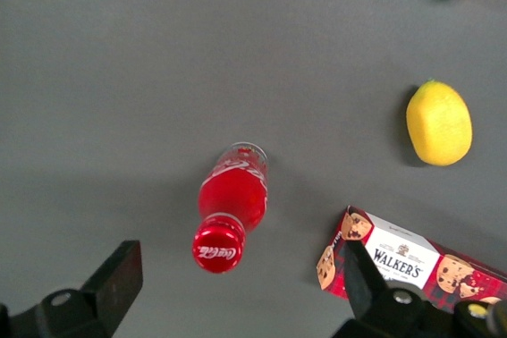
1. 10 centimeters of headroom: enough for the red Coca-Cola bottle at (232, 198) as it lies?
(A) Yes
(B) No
(B) No
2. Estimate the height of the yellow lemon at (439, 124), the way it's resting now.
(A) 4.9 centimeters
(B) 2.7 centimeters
(A) 4.9 centimeters
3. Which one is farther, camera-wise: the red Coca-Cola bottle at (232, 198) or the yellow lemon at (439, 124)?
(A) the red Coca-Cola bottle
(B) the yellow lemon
(B) the yellow lemon
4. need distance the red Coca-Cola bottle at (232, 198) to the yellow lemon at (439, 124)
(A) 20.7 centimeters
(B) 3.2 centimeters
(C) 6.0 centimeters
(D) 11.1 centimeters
(A) 20.7 centimeters
